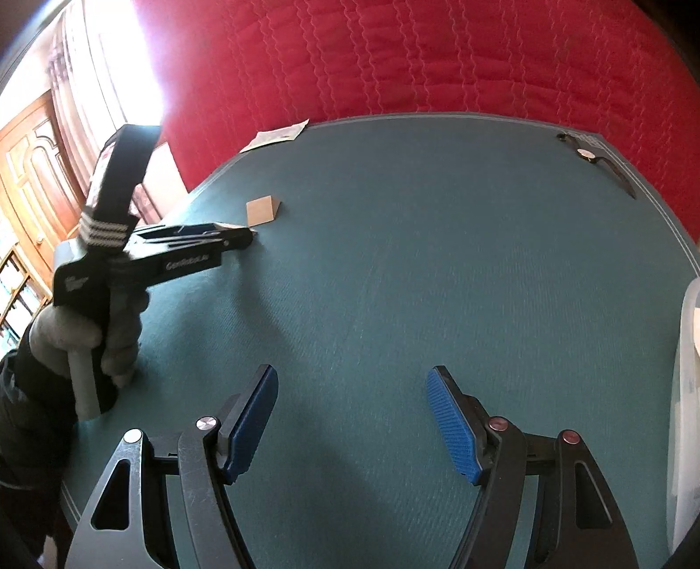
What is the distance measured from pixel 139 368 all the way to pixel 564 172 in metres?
0.47

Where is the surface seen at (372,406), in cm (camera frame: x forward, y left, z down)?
(11.9, -1.1, 5.8)

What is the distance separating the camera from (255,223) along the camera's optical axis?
263 millimetres

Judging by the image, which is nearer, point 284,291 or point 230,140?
point 284,291

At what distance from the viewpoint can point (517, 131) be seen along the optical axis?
0.32 metres

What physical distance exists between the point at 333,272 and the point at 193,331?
116 mm

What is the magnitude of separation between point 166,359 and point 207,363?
0.05 meters

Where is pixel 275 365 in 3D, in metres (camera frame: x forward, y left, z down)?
(0.146, 0.043, 0.046)

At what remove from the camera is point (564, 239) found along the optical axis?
0.525 feet

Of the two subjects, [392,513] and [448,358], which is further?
[448,358]

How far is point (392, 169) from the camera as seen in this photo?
0.28 metres

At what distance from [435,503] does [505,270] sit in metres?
0.14

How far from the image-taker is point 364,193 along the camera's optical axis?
0.26 meters

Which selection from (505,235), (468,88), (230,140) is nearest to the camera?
(505,235)

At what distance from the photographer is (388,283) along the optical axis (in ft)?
0.56

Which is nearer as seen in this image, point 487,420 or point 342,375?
point 487,420

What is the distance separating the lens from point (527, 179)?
0.22 m

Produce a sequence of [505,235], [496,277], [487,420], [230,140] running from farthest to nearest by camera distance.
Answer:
[230,140] → [505,235] → [496,277] → [487,420]

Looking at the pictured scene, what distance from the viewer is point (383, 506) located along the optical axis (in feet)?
0.28

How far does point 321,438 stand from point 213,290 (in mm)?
154

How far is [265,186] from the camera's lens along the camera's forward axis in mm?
333

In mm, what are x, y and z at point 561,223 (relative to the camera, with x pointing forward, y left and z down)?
(172, -177, -54)

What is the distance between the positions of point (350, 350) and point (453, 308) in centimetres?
6.3
